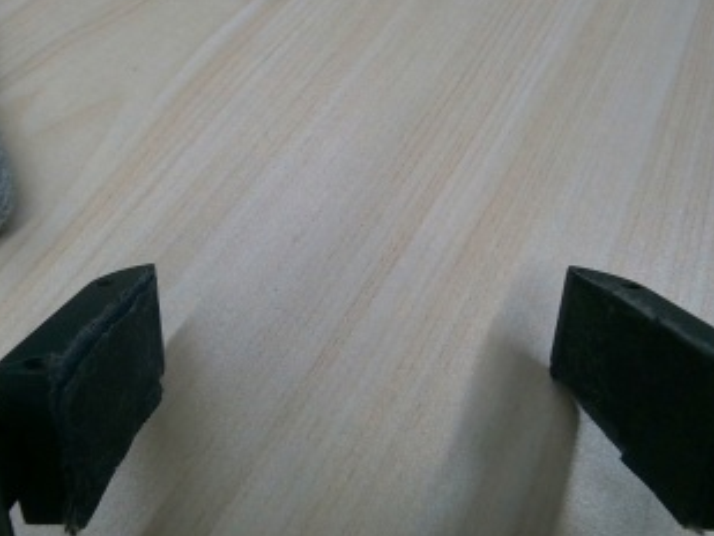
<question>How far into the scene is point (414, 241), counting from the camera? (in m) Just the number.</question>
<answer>0.120</answer>
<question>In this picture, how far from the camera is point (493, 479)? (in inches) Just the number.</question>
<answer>3.9</answer>
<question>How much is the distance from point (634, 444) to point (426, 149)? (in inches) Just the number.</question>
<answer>3.3</answer>
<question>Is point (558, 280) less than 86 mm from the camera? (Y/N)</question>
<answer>N</answer>
